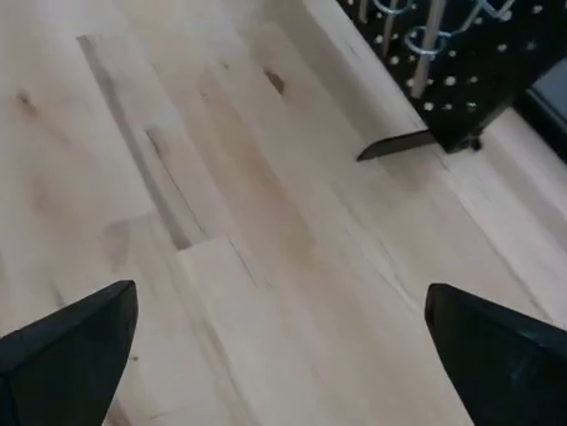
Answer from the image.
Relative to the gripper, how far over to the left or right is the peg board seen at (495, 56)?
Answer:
147mm to the right, roughly.
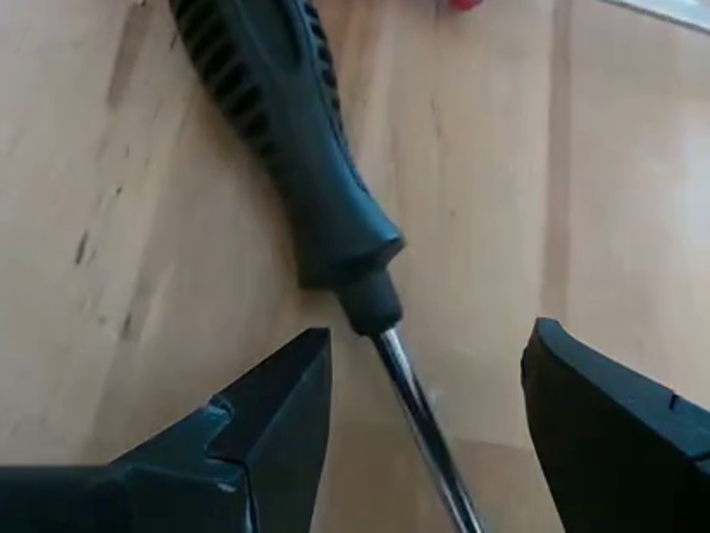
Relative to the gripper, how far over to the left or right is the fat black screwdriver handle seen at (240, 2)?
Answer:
36mm to the left, roughly.
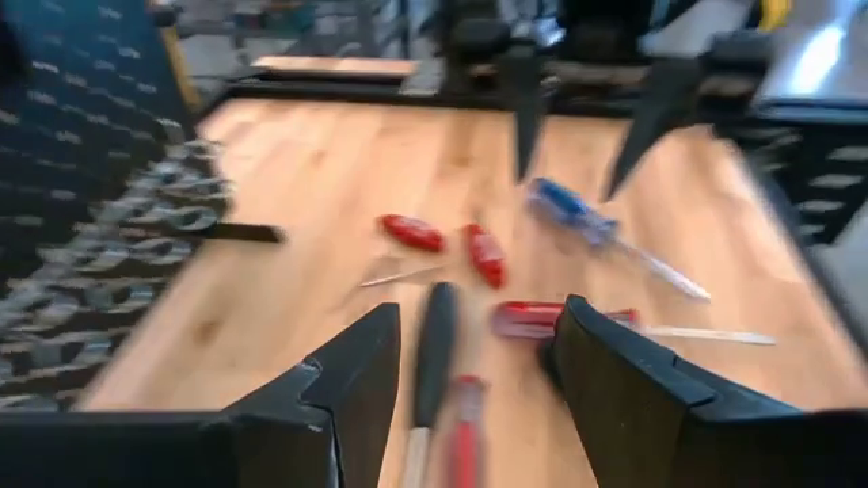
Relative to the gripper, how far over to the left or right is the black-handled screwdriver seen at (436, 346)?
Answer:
12mm to the left, roughly.
